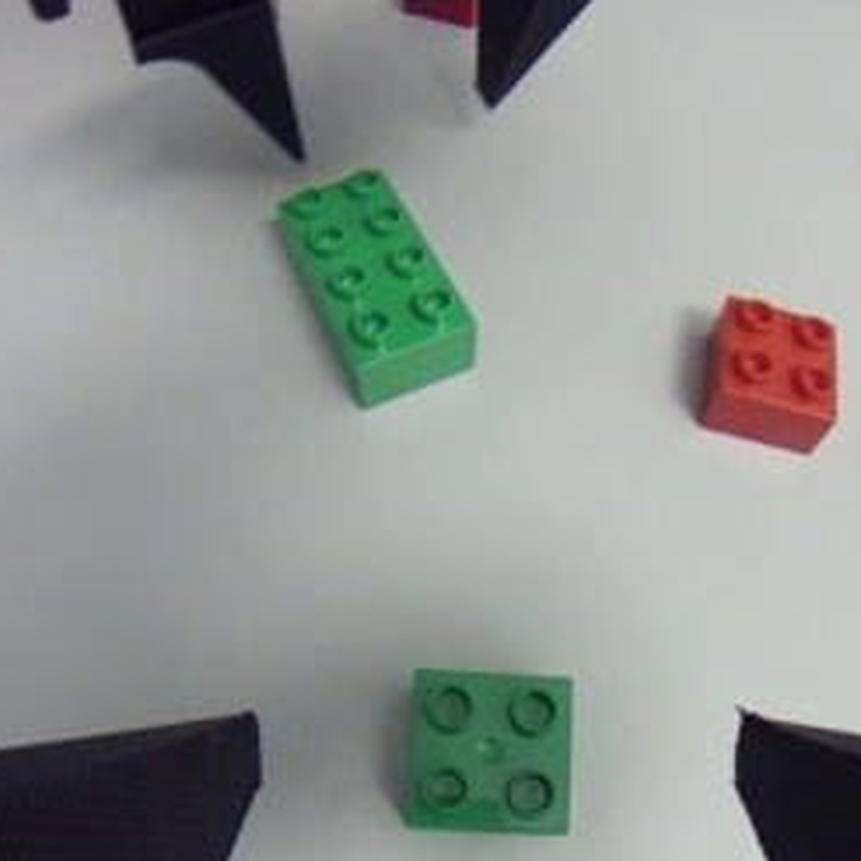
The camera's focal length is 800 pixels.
Tell me how far into the scene the small green brick @ column 386, row 302 sits, measured from the camera. -> 0.186 m.
Set the gripper width for the small green brick @ column 386, row 302: how wide is it? -> 0.031 m.
